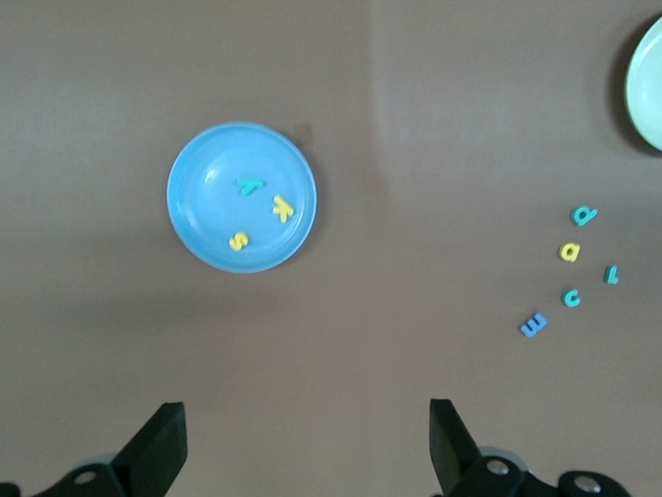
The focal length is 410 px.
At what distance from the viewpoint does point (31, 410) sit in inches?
24.76

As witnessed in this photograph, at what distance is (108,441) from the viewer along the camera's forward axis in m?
0.643

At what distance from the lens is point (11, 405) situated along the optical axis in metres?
0.626

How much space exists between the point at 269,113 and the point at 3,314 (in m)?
0.481

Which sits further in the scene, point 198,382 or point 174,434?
point 198,382

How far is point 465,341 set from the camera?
62.8cm

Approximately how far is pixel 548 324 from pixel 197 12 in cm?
66.4

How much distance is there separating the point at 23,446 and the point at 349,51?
0.762 meters

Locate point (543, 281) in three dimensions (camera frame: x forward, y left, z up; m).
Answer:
(0.612, -0.318, -0.049)

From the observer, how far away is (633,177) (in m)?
0.587

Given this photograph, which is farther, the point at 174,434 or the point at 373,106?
the point at 373,106

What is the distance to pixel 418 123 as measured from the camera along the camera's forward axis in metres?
0.564

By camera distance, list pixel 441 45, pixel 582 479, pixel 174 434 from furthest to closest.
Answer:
1. pixel 441 45
2. pixel 174 434
3. pixel 582 479

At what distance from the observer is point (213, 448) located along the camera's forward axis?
0.651m

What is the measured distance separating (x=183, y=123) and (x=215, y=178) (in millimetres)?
84

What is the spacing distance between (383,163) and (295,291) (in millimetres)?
221

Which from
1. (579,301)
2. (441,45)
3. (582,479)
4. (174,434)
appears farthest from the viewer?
(579,301)

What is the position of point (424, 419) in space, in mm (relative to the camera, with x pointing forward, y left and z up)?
(651, -150, -273)

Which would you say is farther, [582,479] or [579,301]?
[579,301]

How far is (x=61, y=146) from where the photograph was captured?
557 mm

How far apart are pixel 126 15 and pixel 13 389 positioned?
0.563 meters

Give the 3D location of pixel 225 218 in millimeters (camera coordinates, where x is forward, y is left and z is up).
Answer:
(575, 146, 42)

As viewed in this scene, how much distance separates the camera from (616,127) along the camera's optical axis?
573 mm
